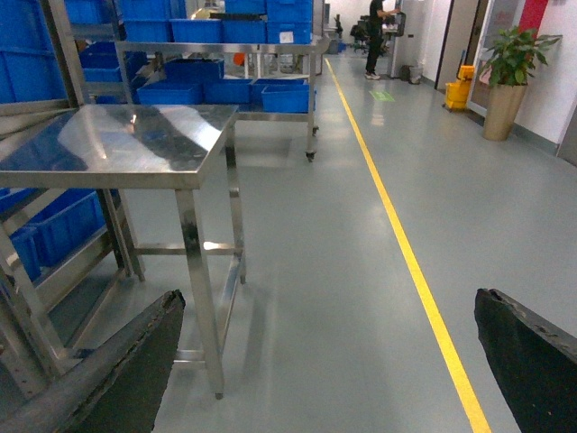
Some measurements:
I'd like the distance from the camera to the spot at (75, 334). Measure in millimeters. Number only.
1290
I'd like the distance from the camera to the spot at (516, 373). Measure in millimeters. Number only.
85
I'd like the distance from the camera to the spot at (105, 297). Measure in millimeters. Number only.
1467
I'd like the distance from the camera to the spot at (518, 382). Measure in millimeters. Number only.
84
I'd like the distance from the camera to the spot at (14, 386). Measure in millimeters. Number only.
1181
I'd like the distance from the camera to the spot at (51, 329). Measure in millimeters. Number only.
1039
